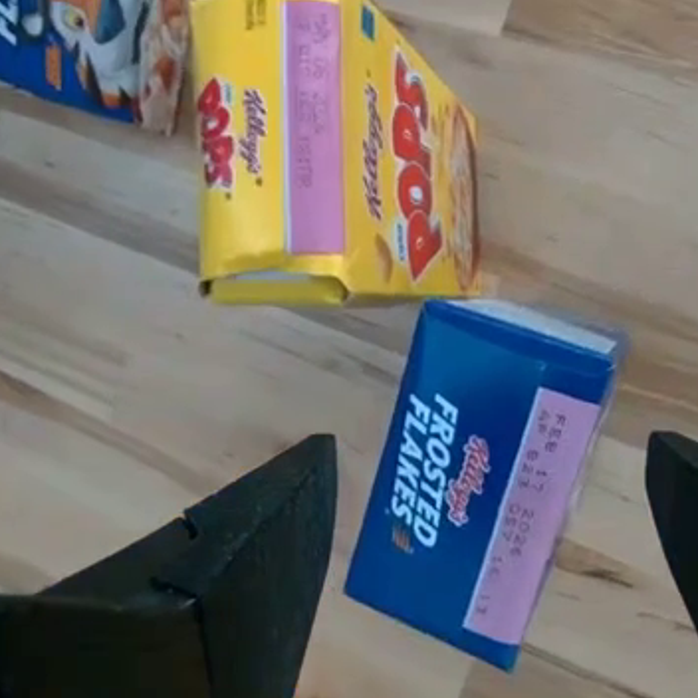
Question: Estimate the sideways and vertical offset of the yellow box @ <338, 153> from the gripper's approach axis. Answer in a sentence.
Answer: Go 3.3 cm left and 4.6 cm up.

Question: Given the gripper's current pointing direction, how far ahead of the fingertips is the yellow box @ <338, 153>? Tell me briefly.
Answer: 5.2 cm or so.

